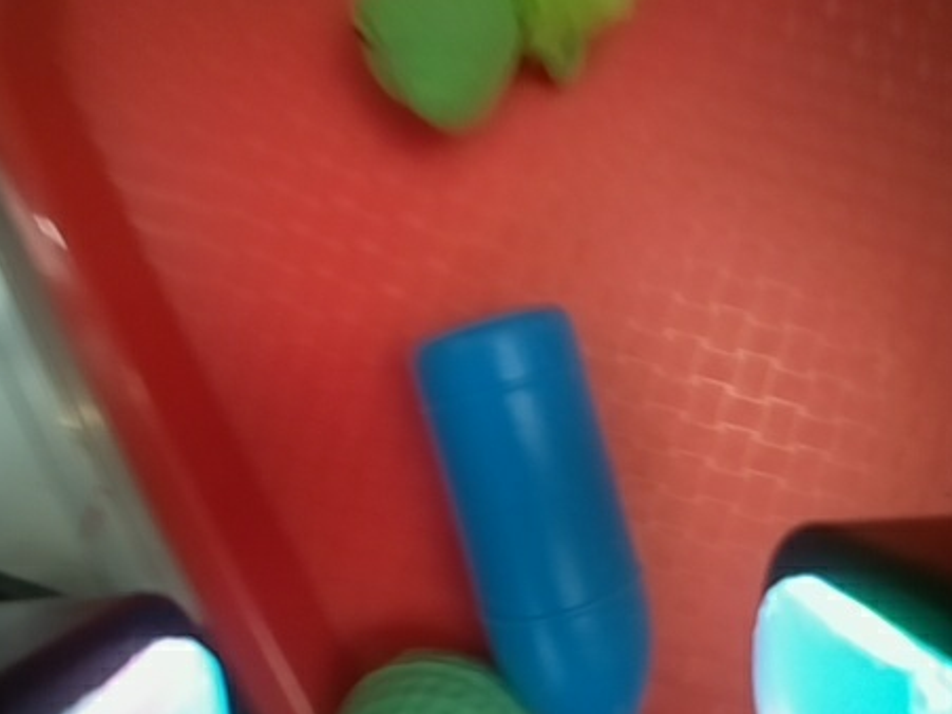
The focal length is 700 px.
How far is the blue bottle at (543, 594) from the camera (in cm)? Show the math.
Physical size: about 3.0 cm
Edge pixels: (481, 612), (638, 569)
Apparent size = sqrt((638 - 481)^2 + (612 - 569)^2) = 163 px
Depth = focal length * physical size / apparent size = 700 * 3.0 / 163 = 12.9 cm
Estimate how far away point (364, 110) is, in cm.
15.7
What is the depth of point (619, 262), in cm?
15.4
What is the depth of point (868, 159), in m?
0.15
